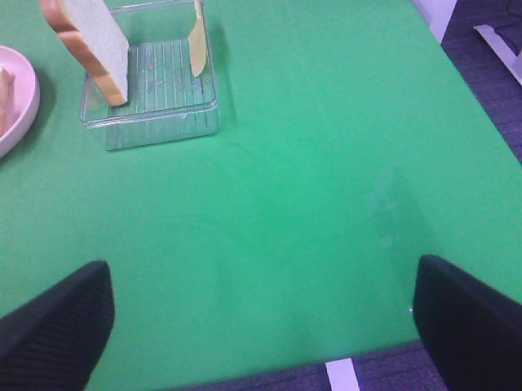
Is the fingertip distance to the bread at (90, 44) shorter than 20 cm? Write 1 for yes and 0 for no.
0

